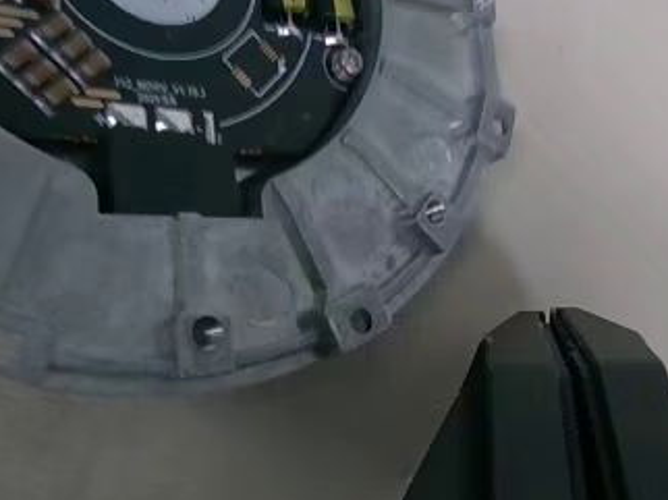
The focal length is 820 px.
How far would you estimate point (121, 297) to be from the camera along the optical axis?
77 mm

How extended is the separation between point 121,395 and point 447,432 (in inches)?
1.16

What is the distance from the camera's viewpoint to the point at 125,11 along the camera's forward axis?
0.276 ft

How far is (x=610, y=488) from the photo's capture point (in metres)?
0.060

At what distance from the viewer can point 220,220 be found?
0.272 ft

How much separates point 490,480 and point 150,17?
0.184 feet

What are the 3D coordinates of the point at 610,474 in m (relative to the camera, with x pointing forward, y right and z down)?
(0.061, 0.021, 0.017)

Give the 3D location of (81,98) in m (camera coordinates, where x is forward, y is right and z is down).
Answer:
(0.081, -0.023, -0.014)

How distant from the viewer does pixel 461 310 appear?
109 millimetres

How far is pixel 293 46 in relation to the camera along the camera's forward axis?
91 mm

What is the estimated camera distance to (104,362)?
0.075 meters

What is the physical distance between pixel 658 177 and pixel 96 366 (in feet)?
0.303

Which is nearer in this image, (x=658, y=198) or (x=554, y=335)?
(x=554, y=335)

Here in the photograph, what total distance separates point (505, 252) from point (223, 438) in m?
0.045

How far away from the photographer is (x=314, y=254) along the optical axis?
0.286 feet

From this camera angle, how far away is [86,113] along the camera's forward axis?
3.19 inches

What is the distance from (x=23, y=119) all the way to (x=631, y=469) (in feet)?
0.199

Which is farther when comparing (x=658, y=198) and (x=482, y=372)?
(x=658, y=198)

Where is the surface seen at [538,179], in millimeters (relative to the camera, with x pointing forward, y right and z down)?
(118, 30, -10)
